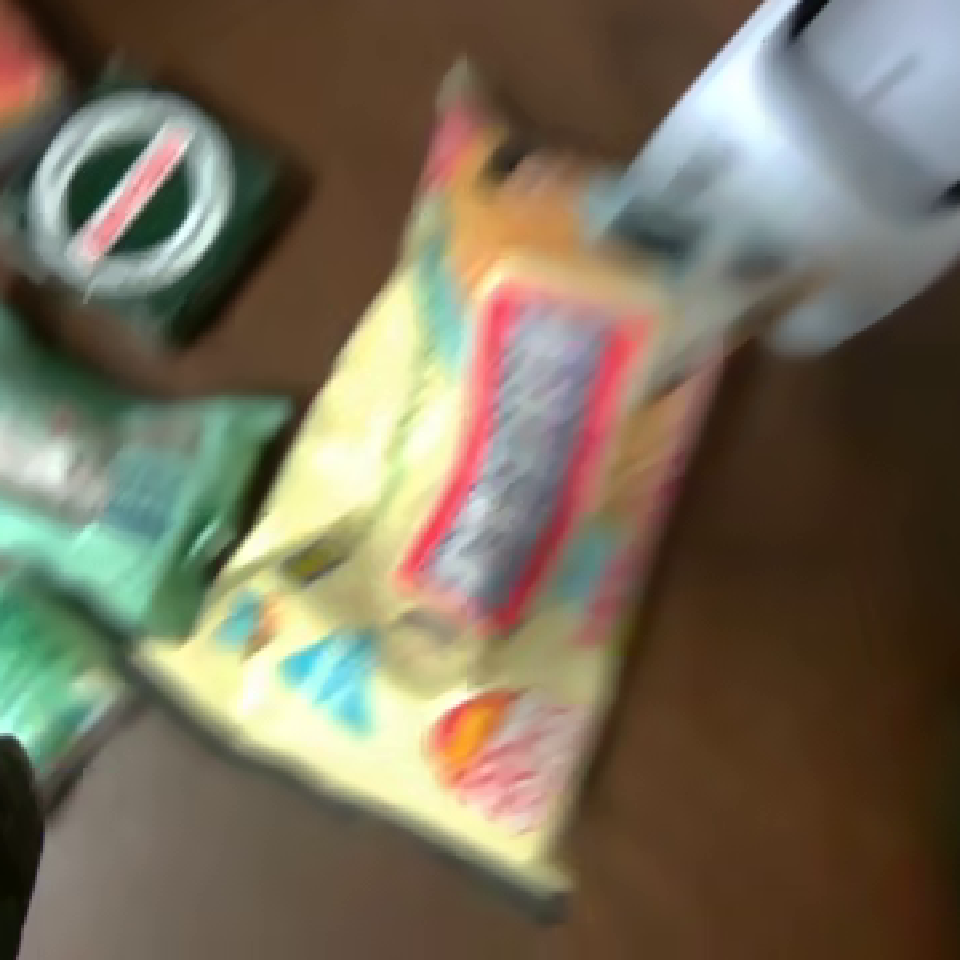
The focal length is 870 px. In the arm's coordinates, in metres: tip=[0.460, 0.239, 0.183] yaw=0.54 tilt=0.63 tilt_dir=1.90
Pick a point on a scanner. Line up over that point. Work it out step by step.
Scanner: pixel (894, 121)
Going straight down, the gripper lands at: (388, 709)
Offset right in the image ≈ 0.134 m
Offset up in the image ≈ 0.156 m
Image right, in the arm's axes = (cos(yaw), sin(yaw)) = (cos(0.54), sin(0.54)) = (0.858, 0.514)
Image up, in the arm's axes = (-sin(yaw), cos(yaw)) = (-0.514, 0.858)
Move = offset right × image right + offset up × image up = 0.134 × (0.858, 0.514) + 0.156 × (-0.514, 0.858) = (0.035, 0.203) m
New position = tip + move = (0.460, 0.239) + (0.035, 0.203) = (0.495, 0.442) m
Distance to move = √(0.035² + 0.203²) = 0.206 m
Already lined up (within 0.02 m)? 0.206 ≥ 0.02, so no
